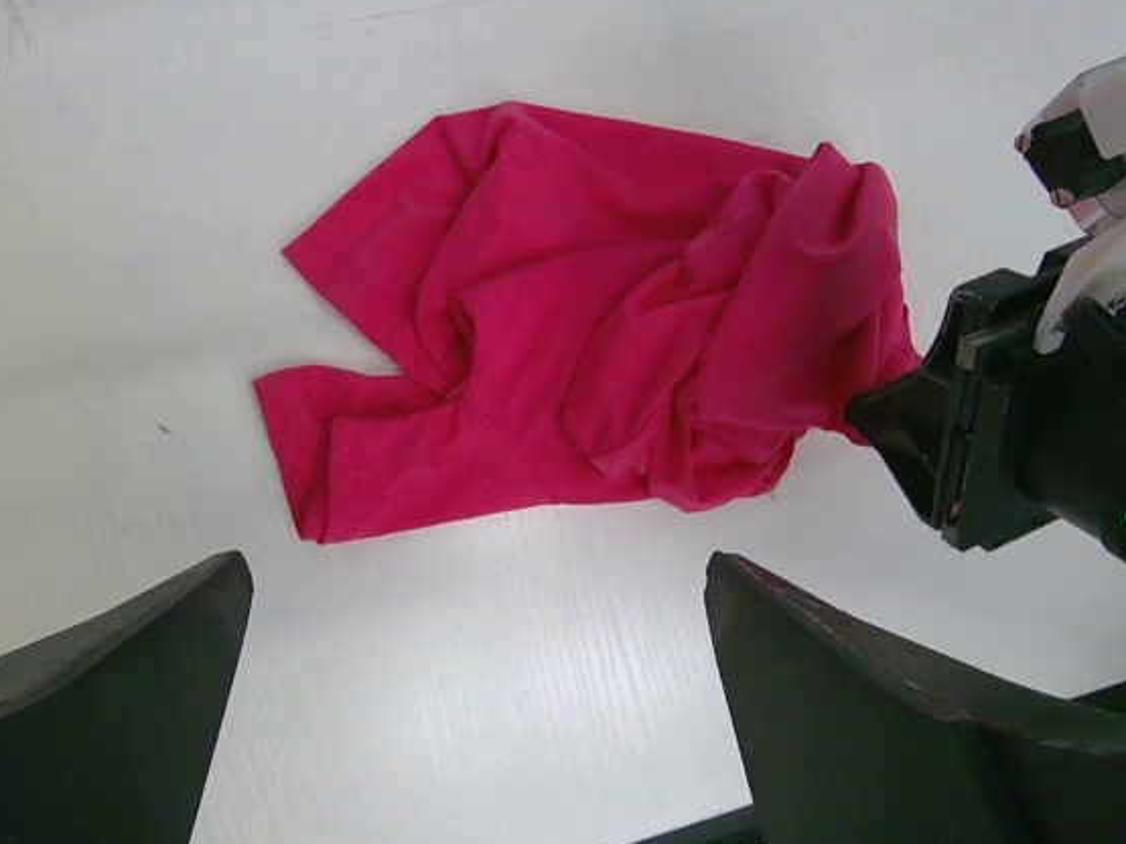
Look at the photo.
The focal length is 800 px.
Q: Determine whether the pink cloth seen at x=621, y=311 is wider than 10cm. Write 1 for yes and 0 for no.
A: 1
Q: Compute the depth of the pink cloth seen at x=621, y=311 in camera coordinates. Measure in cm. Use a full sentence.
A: The range from the camera to the pink cloth seen at x=621, y=311 is 35.5cm.
